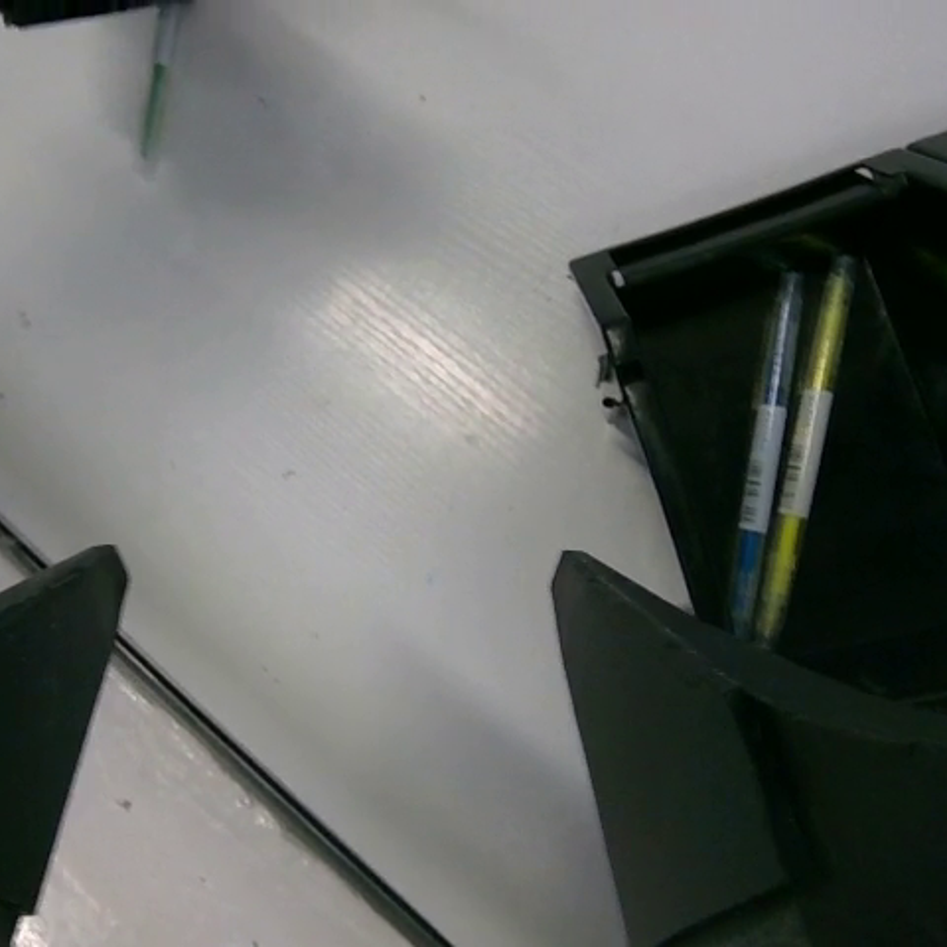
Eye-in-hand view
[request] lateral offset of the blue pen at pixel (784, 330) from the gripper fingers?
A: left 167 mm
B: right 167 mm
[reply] B
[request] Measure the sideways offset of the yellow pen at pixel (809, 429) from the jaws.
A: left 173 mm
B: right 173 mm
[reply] B
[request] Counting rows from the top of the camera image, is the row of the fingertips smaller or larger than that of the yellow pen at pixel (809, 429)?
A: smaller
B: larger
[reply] B
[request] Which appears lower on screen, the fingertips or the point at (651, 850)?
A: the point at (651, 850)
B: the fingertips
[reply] A
